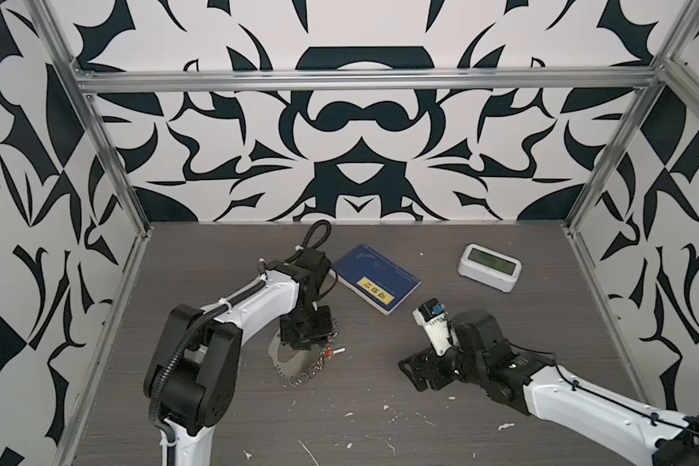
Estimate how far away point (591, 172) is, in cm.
114.9
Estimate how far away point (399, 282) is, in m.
1.101
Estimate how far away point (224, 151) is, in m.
1.103
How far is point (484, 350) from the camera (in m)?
0.678
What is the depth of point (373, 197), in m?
1.215
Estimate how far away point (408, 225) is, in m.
1.252
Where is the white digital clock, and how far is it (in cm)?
(501, 271), 107.0 cm
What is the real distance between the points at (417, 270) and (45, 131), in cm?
84.1
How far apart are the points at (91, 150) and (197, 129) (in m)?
0.248
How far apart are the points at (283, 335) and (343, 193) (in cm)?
48.3
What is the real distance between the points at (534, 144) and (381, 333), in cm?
58.3
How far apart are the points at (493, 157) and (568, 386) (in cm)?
70.5
